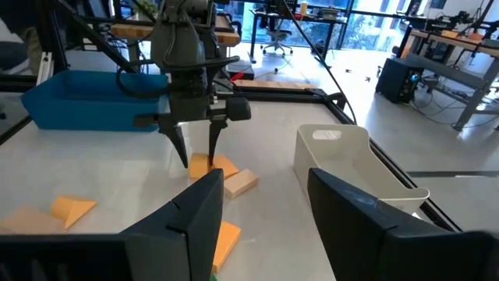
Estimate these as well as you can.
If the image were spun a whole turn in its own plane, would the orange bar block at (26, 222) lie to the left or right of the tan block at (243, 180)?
Left.

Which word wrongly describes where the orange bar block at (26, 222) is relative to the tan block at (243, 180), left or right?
Right.

